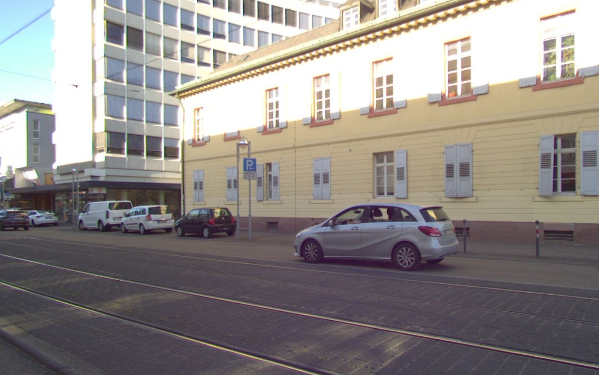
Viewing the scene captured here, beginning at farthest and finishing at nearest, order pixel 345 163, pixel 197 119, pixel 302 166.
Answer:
pixel 197 119, pixel 302 166, pixel 345 163

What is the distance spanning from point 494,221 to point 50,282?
13818 mm

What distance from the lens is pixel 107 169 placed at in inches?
1516

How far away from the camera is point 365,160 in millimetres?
19223

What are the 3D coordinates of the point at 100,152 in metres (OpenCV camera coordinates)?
(-18.15, -3.07, 40.11)

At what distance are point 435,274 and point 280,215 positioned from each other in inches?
574

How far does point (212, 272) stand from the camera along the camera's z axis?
9516 mm

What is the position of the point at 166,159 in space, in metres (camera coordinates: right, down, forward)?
(-12.96, -2.64, 42.40)

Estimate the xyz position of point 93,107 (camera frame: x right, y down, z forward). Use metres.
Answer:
(-18.50, -6.97, 39.76)

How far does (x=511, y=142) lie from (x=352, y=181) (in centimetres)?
718

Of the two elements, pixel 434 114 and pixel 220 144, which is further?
pixel 220 144

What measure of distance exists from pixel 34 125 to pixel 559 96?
186ft

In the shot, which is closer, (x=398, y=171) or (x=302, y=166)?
(x=398, y=171)

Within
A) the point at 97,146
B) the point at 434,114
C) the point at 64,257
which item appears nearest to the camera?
the point at 64,257

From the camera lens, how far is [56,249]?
16.1m

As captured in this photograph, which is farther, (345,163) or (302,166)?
(302,166)

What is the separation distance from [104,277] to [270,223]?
14.7m

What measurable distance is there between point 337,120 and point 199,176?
11.6 meters

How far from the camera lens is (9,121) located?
57.0 m

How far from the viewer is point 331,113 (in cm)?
2473

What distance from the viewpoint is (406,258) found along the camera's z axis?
30.6 feet

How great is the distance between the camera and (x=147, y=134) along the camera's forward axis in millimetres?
41221

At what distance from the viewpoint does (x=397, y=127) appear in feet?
59.2
